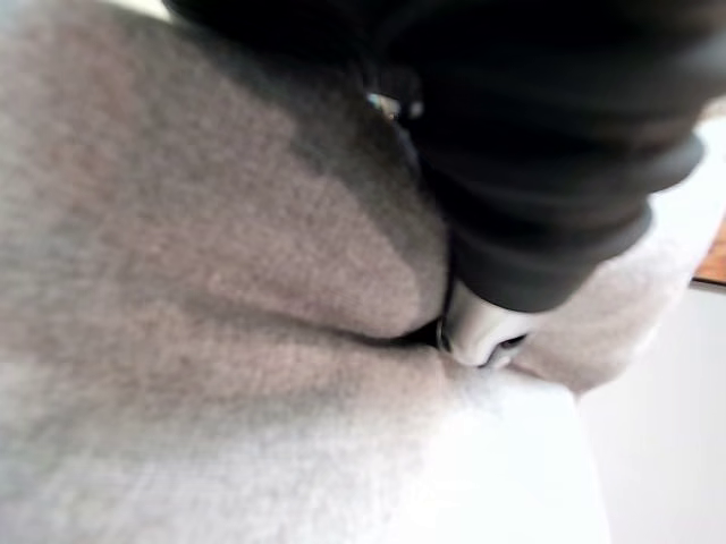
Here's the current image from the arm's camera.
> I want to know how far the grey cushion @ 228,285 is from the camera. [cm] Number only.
7
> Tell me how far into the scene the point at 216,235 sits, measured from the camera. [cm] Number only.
7
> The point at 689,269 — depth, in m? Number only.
0.10
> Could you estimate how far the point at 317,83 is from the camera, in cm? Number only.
7
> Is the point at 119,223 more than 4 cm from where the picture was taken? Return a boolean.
True
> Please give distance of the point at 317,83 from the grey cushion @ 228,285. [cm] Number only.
4
